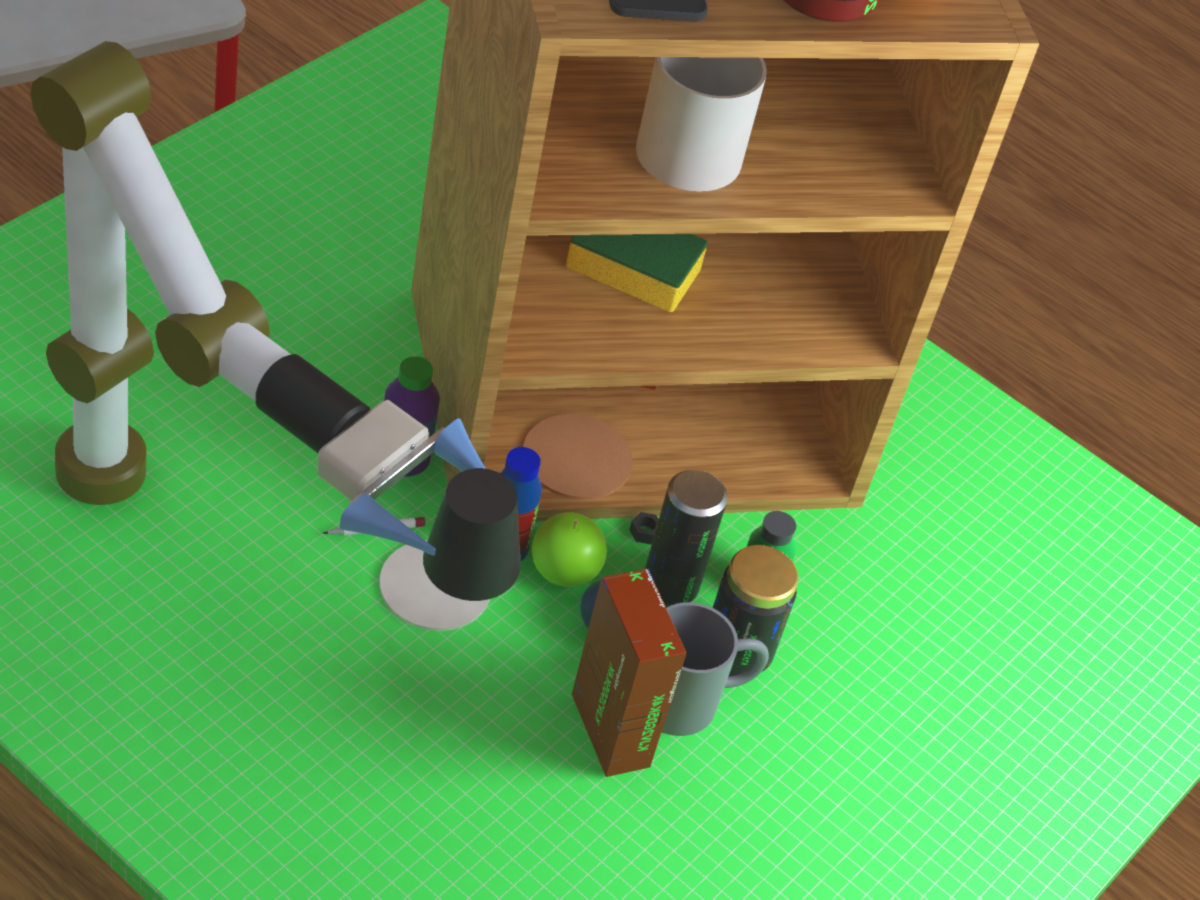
Prompt: Say the depth of the can at x=686, y=534. A rough figure will do. Reply in plain English.
Response: The camera sees the can at x=686, y=534 at a depth of 1.9 metres.

Prompt: Measure the straight-line distance from the box at x=627, y=672 to the nut at x=642, y=533. A rough figure will do. Reply in plain English.
Response: The direct distance between the box at x=627, y=672 and the nut at x=642, y=533 works out to 0.3 metres.

Prompt: How far away from the viewer does the mug at x=697, y=123 sit? A rough figure will do. Reply in plain English.
Response: Seen from the camera, the mug at x=697, y=123 lies at a depth of 1.8 metres.

Prompt: Is the camera closer to the surface at x=537, y=311 than to the surface at x=197, y=135? Reply YES or NO.
Response: YES.

Prompt: Is the nut at x=642, y=533 less than 4 metres away from where the picture was taken? Reply YES or NO.
Response: YES.

Prompt: How far is the surface at x=941, y=337 away from the mug at x=697, y=123? A rough figure will do. Reply in plain English.
Response: As the crow flies, the surface at x=941, y=337 to the mug at x=697, y=123 is 1.7 metres.

